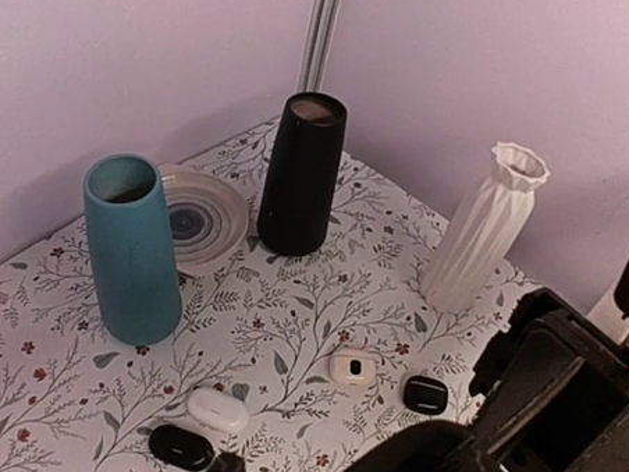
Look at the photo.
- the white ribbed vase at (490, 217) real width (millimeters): 79
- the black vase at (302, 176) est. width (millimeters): 83
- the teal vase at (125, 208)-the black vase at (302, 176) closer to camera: teal vase
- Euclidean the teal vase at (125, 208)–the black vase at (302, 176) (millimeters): 234
